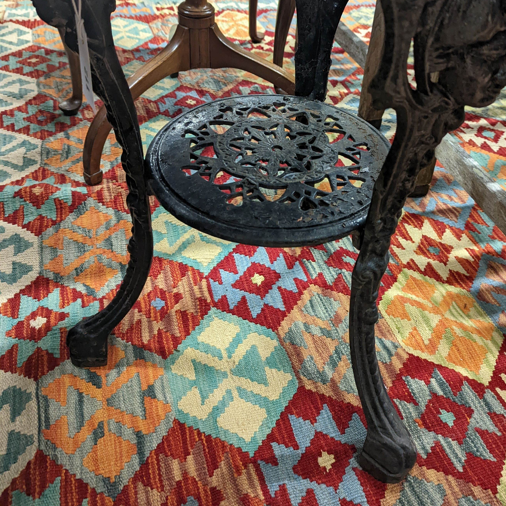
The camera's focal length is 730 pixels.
<question>For a two-finger grasp, how wide is the cast iron claw foot seen at x=388, y=455? (Unit: cm) A rough figure will do.</question>
<answer>6</answer>
<question>length the pierced circular iron shelf please
(Unit: cm) A rough figure will do.</question>
<answer>29</answer>
<question>How much length does the paper price tag have? (Unit: cm) A rough figure will do.</question>
<answer>9</answer>
<question>Depth reading at the paper price tag? (Unit: cm) A rough figure will do.</question>
<answer>70</answer>
<question>I need to know which is nearer the camera, the wooden side table seen at x=195, y=7 or the pierced circular iron shelf.</question>
<answer>pierced circular iron shelf</answer>
